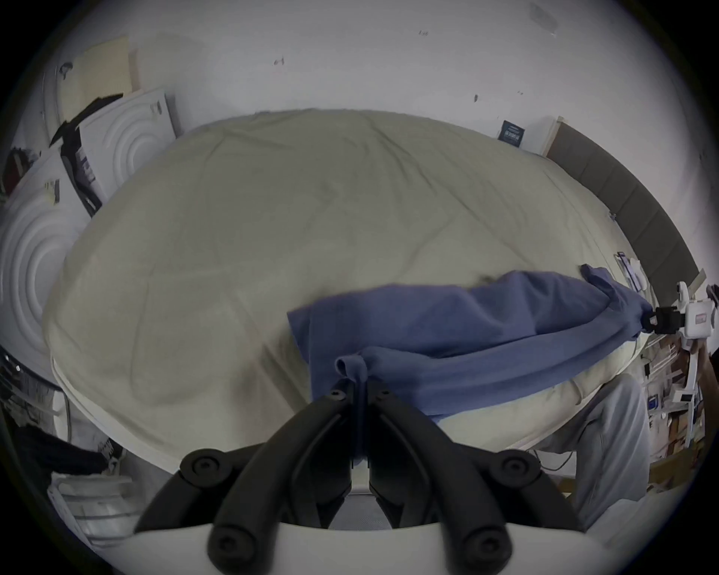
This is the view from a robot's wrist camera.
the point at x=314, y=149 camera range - 360mm
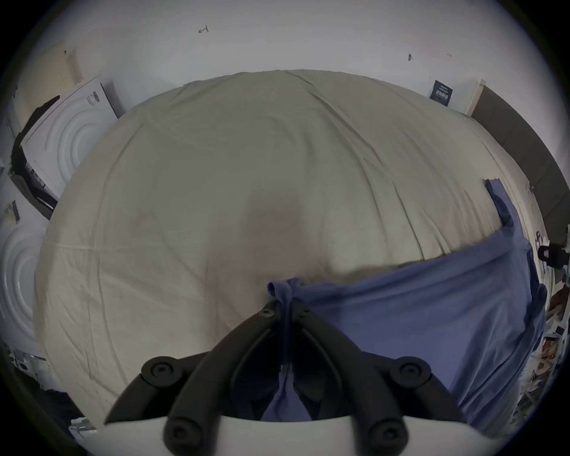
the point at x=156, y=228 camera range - 149mm
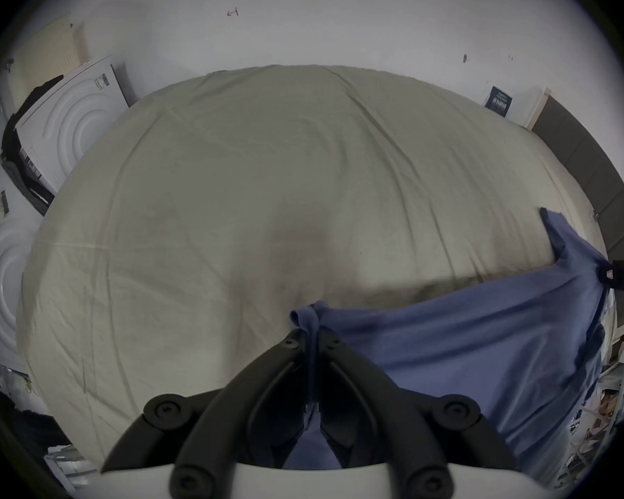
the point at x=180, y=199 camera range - 193mm
